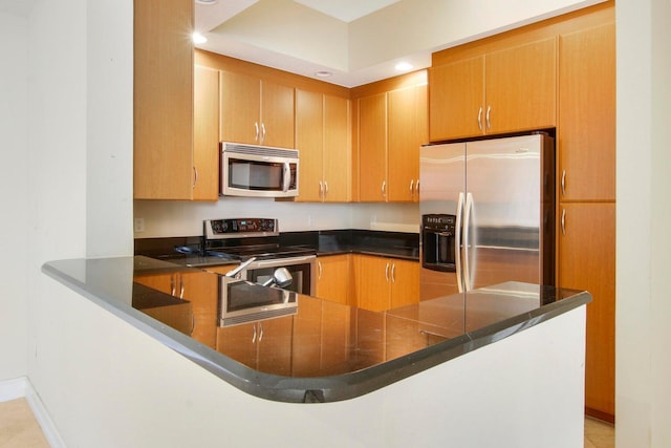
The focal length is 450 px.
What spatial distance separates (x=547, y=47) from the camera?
2.81 m

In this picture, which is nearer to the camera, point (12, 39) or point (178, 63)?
point (178, 63)

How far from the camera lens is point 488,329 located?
3.05 feet

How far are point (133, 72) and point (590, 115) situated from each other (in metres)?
2.48

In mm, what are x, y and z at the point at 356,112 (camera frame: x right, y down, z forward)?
(206, -1065, 4340)

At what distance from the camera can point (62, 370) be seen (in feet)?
6.33

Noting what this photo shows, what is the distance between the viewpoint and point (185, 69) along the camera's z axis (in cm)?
216

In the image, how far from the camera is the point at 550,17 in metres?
2.78

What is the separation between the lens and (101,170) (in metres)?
1.93

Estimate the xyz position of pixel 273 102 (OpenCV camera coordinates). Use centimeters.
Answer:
(-52, -101, 376)

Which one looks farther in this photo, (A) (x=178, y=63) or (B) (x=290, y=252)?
(B) (x=290, y=252)

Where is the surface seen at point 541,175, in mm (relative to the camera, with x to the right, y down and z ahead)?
(1242, -291, 2730)

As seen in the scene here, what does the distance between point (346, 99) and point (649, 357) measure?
10.8 feet

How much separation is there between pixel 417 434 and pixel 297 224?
3.57 metres

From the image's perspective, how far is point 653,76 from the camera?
1850 mm

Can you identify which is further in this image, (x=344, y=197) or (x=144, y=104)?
(x=344, y=197)

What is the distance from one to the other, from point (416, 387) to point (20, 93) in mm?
3050

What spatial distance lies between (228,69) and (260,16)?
1.52 feet

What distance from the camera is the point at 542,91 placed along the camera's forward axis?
2.85 metres

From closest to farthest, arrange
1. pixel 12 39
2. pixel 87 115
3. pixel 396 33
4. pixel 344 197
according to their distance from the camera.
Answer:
1. pixel 87 115
2. pixel 12 39
3. pixel 396 33
4. pixel 344 197

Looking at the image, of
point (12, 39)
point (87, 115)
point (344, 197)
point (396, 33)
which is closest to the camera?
point (87, 115)

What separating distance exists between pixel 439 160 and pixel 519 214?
2.31 feet

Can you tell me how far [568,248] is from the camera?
9.04ft
